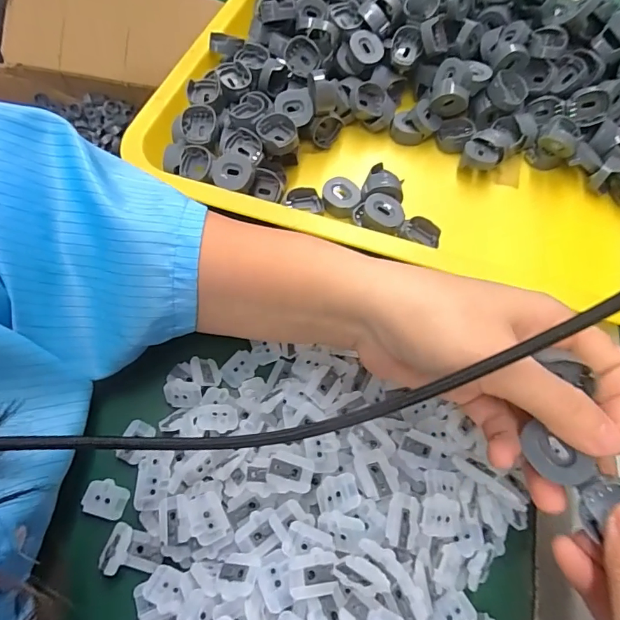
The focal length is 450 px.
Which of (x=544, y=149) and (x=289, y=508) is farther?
(x=544, y=149)

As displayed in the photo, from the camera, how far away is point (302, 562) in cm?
18.4

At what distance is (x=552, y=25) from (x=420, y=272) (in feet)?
0.946

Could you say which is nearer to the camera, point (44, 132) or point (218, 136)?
point (44, 132)

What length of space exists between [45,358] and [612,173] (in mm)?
375

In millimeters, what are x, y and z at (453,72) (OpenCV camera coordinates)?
(105, -175, 327)

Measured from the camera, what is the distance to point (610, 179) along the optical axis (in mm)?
320

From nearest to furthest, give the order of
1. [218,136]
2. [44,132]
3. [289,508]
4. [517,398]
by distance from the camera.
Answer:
[517,398] < [289,508] < [44,132] < [218,136]

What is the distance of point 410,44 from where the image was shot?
349 millimetres

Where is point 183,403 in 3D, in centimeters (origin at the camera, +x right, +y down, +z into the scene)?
(-7.2, 5.3, 25.3)

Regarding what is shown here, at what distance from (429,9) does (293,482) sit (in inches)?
13.78

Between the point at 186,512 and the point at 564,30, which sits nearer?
the point at 186,512

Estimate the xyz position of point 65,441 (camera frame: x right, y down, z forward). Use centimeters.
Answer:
(-10.2, 5.5, 18.5)

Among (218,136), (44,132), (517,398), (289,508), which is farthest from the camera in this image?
(218,136)

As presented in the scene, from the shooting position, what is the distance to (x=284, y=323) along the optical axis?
0.711 feet

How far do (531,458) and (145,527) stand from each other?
0.608ft

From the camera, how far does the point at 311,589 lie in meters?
0.181

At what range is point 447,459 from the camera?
0.228 meters

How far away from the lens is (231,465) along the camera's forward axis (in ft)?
0.732

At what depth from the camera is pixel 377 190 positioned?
30.4cm

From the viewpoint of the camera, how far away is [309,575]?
0.183m

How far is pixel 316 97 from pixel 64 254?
199mm

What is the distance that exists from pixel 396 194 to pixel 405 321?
0.154 meters
